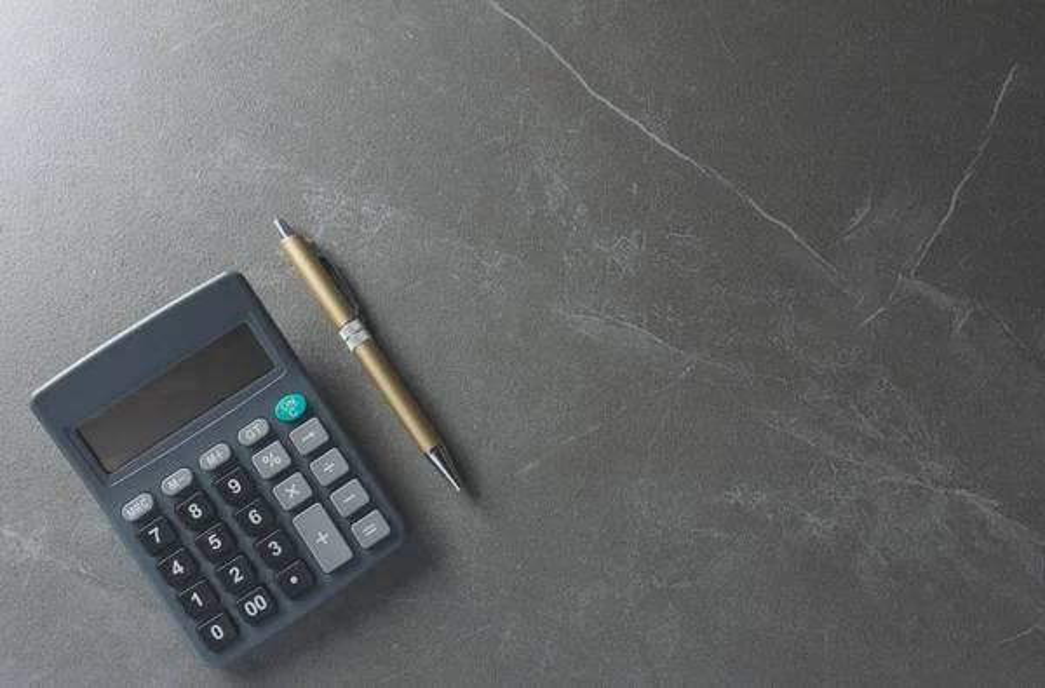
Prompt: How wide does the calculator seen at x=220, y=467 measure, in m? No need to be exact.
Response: 0.10

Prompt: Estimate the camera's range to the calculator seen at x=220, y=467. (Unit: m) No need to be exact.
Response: 0.84

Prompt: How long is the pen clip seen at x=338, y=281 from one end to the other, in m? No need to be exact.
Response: 0.04

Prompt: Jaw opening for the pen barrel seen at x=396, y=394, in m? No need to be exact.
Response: 0.01

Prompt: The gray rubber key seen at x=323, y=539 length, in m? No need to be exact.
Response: 0.03

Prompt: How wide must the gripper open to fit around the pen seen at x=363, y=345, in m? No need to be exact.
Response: 0.01

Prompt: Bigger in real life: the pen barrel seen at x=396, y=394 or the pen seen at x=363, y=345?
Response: pen

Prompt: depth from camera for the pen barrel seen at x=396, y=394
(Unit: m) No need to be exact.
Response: 0.86

